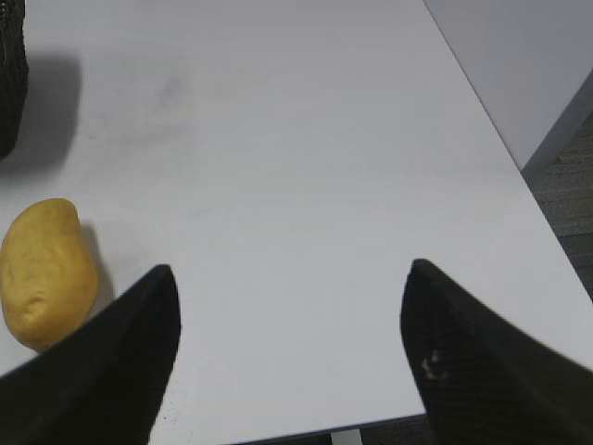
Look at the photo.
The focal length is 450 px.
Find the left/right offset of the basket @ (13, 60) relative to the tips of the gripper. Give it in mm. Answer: 238 mm to the left
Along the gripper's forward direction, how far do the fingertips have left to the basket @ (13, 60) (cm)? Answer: 32.2 cm
